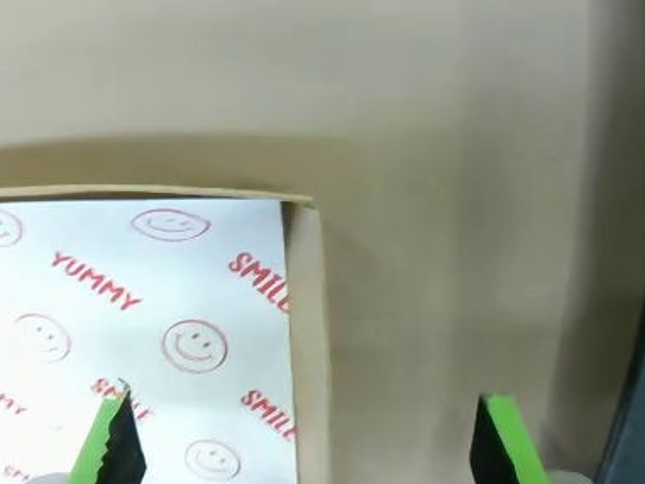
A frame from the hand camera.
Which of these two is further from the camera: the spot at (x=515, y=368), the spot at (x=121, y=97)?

the spot at (x=515, y=368)

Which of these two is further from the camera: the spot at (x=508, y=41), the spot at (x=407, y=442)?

the spot at (x=407, y=442)

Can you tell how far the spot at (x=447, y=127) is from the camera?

13.9 centimeters

